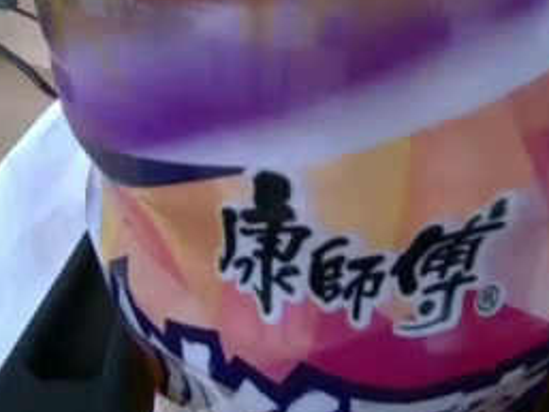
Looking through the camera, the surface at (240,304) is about 6.8 cm away.
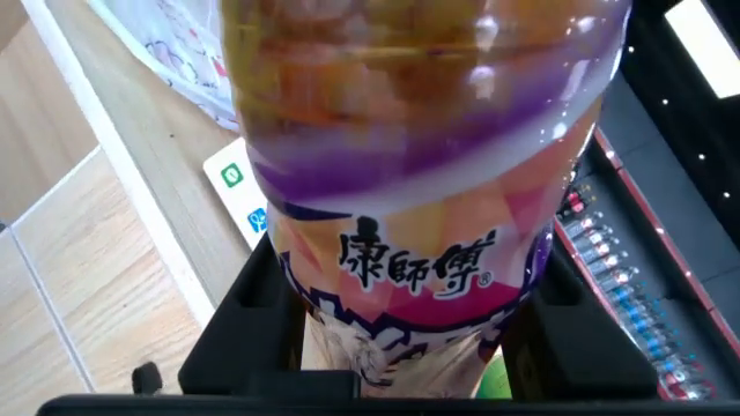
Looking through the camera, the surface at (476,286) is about 7.0 cm away.
